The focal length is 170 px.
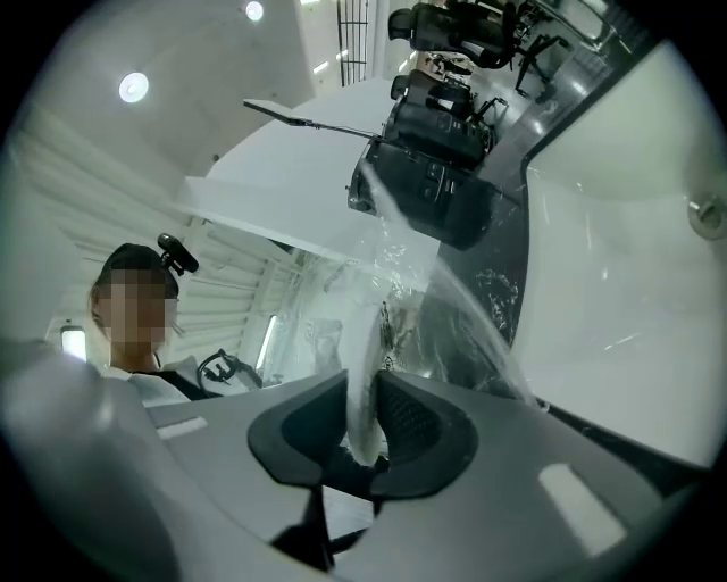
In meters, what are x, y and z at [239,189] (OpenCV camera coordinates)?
(-0.747, -0.578, 0.791)

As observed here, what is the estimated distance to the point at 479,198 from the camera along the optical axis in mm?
278

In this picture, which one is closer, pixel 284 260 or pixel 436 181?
pixel 436 181

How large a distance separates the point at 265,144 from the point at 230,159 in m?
0.53

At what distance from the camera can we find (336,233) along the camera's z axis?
0.78 metres

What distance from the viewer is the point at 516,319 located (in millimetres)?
145

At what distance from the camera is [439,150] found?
3.798 ft

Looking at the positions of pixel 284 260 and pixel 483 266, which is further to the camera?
pixel 284 260

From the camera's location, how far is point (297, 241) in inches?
31.16

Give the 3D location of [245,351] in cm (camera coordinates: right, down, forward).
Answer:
(-223.0, 119.6, 269.7)

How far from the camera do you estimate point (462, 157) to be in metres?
1.12

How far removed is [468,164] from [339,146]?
1382 mm

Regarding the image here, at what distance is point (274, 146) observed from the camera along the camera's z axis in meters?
1.61

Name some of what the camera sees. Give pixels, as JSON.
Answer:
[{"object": "bag", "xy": [398, 285]}]

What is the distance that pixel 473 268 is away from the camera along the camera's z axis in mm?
248

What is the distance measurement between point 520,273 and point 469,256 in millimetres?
127

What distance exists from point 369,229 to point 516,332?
73.0 cm

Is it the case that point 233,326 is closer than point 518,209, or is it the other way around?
point 518,209
